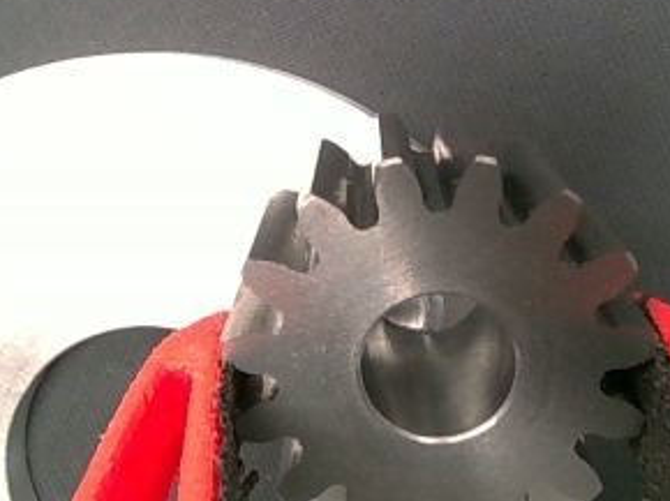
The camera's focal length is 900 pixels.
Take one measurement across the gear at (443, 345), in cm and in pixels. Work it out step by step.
True span ≈ 3.6 cm
Opposite edges: (235, 302), (600, 378)
Span in the image = √((600 − 235)² + (378 − 302)²) = 373 px
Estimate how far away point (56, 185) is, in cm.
14.1
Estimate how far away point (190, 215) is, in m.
0.14
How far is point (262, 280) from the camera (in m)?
0.08
